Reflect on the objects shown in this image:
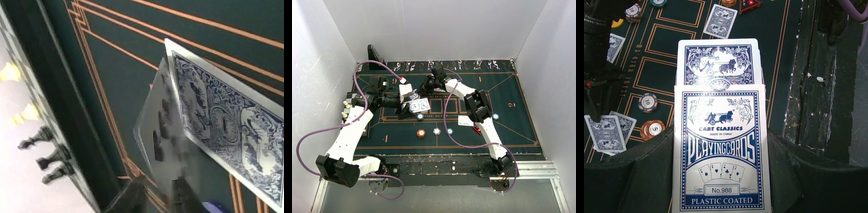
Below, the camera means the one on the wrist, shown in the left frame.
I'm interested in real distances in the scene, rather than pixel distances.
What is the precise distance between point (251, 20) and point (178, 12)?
4.9cm

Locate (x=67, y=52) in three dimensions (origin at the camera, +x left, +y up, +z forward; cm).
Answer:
(7.5, 5.4, 40.5)

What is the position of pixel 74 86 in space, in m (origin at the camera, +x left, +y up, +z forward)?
(0.072, 0.021, 0.429)

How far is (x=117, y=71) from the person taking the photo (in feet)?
0.968

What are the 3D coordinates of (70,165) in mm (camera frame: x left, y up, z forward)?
(96, -80, 529)

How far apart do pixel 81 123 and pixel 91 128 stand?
0.046 ft

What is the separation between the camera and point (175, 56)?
20.0 centimetres

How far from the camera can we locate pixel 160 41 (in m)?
0.208

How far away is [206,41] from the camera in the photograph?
16.9 cm

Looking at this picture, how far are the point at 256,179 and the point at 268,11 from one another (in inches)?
3.43

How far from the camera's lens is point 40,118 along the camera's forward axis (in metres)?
0.579

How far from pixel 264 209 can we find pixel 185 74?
7.9 cm

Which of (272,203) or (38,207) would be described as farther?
(38,207)

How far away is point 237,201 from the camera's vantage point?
214 mm

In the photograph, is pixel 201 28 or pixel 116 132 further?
pixel 116 132

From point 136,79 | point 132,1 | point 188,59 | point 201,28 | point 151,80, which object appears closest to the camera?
point 201,28

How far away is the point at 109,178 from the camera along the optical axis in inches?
19.16

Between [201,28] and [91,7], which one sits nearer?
[201,28]

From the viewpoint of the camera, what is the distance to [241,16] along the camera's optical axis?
14.1cm

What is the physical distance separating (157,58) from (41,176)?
49.8 cm

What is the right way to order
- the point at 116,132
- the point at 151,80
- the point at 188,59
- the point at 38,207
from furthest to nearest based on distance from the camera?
the point at 38,207
the point at 116,132
the point at 151,80
the point at 188,59

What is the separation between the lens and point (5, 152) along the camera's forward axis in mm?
616

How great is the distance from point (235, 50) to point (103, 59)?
6.75 inches
